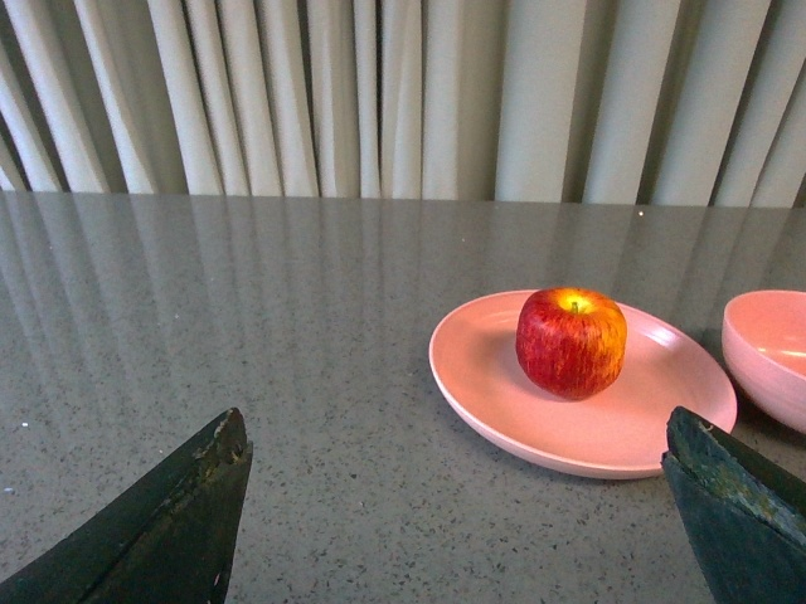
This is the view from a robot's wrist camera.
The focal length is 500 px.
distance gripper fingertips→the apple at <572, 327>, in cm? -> Looks like 22.3 centimetres.
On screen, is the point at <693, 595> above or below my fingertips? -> In the camera image, the point at <693, 595> is below the fingertips.
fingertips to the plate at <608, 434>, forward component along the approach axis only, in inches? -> I'd say 6.0 inches.
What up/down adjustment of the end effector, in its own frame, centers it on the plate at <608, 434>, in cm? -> It's 15.3 centimetres down.
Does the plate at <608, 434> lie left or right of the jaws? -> Right, as far as I can tell.
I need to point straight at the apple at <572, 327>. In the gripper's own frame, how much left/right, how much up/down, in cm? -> Move the gripper 9.4 centimetres right and 9.2 centimetres down.
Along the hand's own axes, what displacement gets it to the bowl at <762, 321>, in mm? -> Measured from the fingertips in the gripper's frame, the bowl at <762, 321> lies 260 millimetres right, 124 millimetres down and 239 millimetres forward.
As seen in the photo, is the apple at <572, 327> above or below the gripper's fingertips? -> The apple at <572, 327> appears above the gripper's fingertips in the photo.
